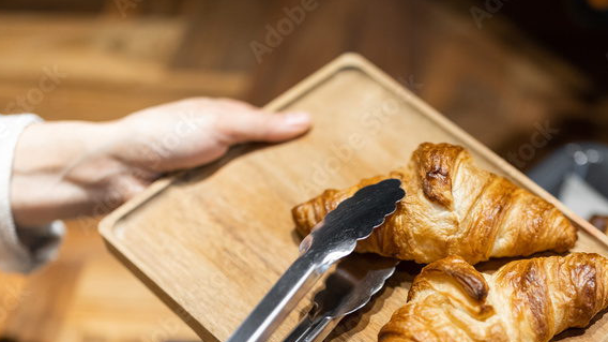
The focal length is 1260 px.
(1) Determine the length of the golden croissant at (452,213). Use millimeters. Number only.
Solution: 149
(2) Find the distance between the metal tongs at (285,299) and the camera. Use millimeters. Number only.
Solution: 625
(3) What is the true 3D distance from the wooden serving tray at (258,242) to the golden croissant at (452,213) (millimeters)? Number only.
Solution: 114
